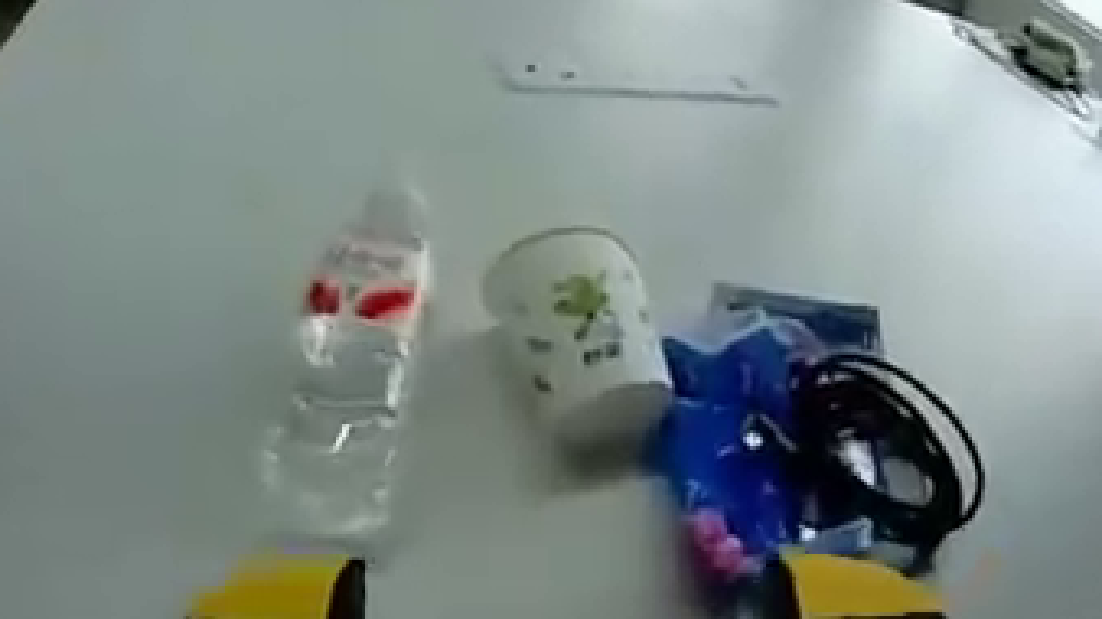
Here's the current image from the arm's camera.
Q: Which wording, closer to or farther from, turns 'the thin flat strip is ___ the lens than the white paper cup' into an incorrect statement?
A: closer to
Q: With focus locked on the thin flat strip, does the white paper cup sit in front of the focus or behind the focus?
A: in front of the focus
